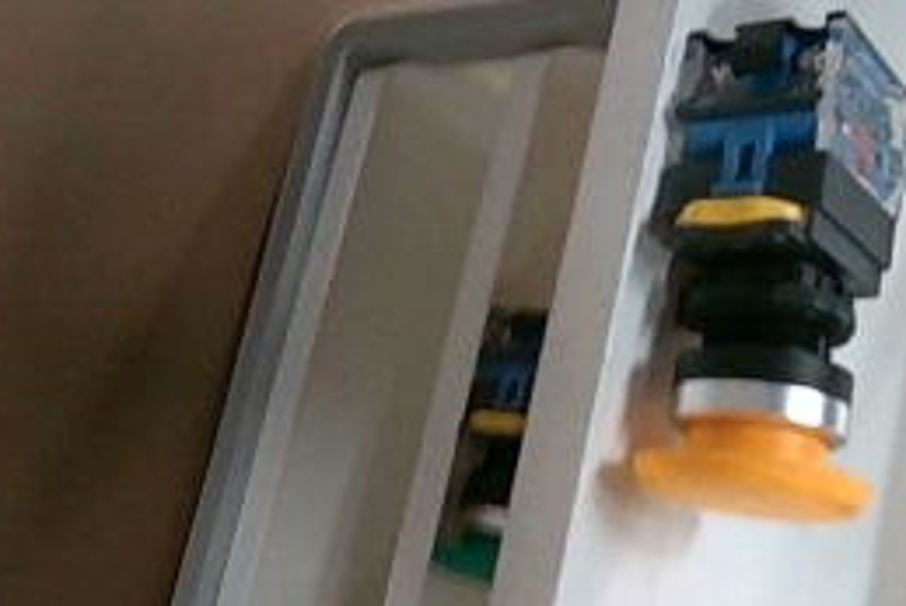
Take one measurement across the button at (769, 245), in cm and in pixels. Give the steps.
Actual size ≈ 8.3 cm
Opposite edges: (735, 513), (799, 23)
Size in pixels = √((799 - 735)² + (513 - 23)²) = 494 px
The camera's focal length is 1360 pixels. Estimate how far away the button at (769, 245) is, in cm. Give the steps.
Depth = focal length · actual size / size in pixels = 1360 · 8.3 / 494 = 22.9 cm
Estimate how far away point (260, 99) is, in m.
0.442
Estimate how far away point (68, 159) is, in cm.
38.4
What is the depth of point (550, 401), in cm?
21.6
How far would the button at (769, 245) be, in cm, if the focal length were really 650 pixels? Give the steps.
Depth = focal length · actual size / size in pixels = 650 · 8.3 / 494 = 10.9 cm
